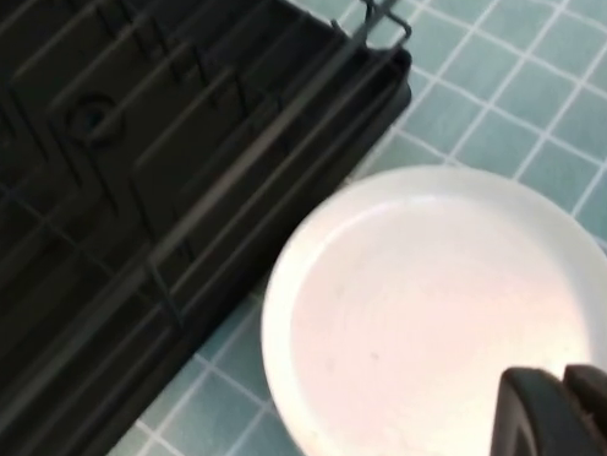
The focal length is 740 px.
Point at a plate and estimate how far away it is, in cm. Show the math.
Position in the image: (428, 323)
Opposite edges: (304, 455), (565, 214)
Size in the image = √((565 − 304)² + (455 − 214)²) = 355 px
True size ≈ 19.1 cm
Distance from the camera = focal length × true size ÷ size in the image = 740 × 19.1 ÷ 355 = 39.8 cm
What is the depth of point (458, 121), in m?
0.474
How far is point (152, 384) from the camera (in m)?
0.400
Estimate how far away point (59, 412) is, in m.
0.387
